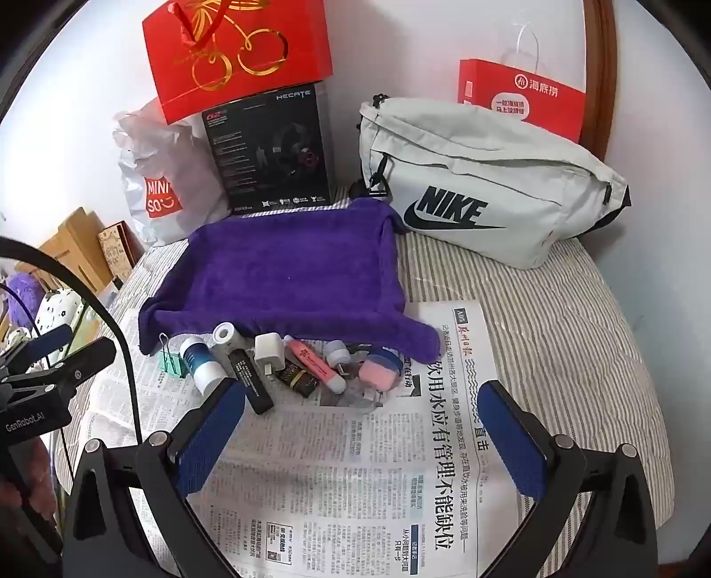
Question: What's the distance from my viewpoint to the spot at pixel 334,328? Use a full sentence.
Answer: The distance between the lens and the spot at pixel 334,328 is 27.3 cm.

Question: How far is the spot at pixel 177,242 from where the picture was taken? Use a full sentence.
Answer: The distance from the camera to the spot at pixel 177,242 is 47.4 cm.

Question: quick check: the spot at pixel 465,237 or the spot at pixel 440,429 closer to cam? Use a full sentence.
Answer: Of the two, the spot at pixel 465,237 and the spot at pixel 440,429, the one nearest the camera is the spot at pixel 440,429.

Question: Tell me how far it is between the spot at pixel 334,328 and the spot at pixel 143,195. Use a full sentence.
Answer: The 3D distance between the spot at pixel 334,328 and the spot at pixel 143,195 comes to 46.9 cm.

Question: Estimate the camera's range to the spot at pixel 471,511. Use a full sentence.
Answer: The spot at pixel 471,511 appears at a camera distance of 16.3 cm.

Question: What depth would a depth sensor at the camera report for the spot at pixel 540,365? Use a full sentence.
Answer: The spot at pixel 540,365 sits 24.8 cm from the camera.

